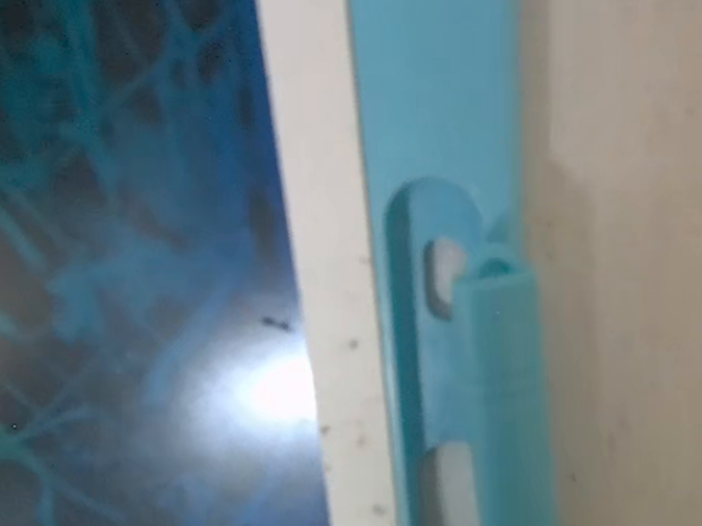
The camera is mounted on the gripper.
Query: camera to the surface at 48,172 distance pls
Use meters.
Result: 0.085
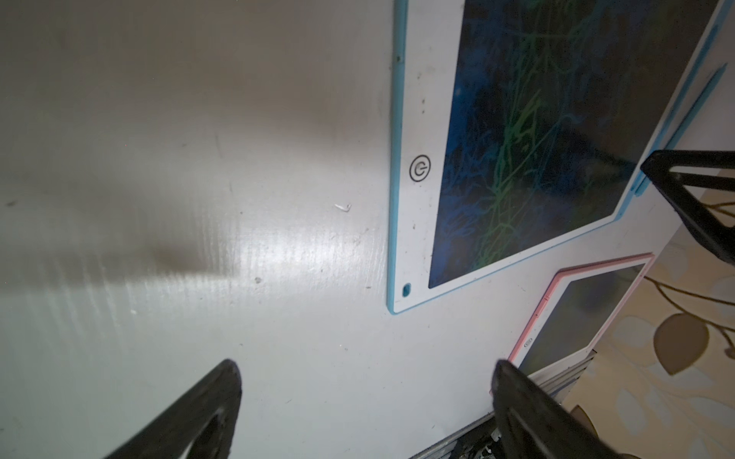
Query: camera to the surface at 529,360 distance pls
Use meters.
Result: 0.361
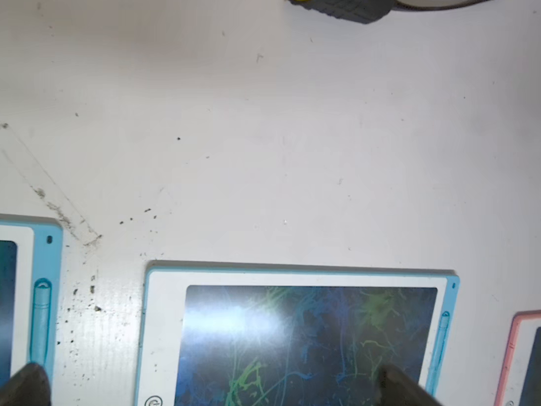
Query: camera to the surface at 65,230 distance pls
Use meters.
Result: 0.193
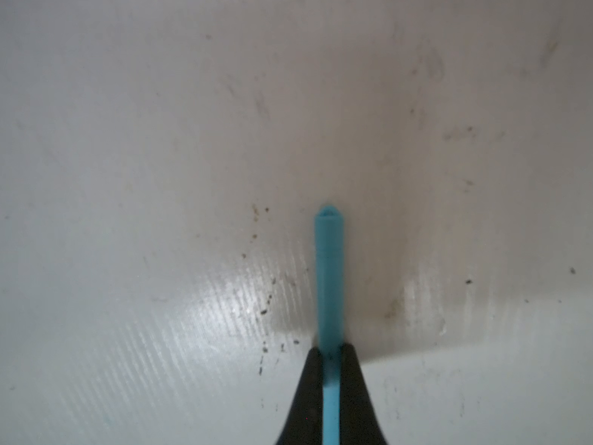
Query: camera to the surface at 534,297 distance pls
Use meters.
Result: 0.079
